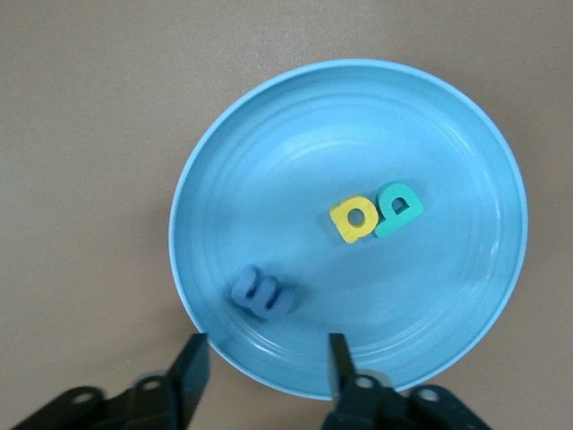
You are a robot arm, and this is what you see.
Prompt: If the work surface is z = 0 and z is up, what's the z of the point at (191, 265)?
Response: Approx. 1.9 centimetres.

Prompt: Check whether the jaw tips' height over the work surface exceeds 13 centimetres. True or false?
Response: False.

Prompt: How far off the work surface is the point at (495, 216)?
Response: Approx. 2.0 centimetres.

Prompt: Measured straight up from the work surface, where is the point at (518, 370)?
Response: Approx. 0.0 centimetres.

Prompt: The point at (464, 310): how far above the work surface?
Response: Approx. 1.8 centimetres.

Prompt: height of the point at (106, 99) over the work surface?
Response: Approx. 0.0 centimetres.

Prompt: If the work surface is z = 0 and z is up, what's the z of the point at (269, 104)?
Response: Approx. 1.6 centimetres.

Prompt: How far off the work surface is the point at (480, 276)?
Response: Approx. 1.8 centimetres.

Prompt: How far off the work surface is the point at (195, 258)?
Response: Approx. 1.7 centimetres.

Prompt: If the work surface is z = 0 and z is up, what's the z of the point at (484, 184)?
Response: Approx. 1.8 centimetres.

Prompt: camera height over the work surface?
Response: Approx. 20.6 centimetres.

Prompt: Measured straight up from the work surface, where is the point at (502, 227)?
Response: Approx. 2.2 centimetres.

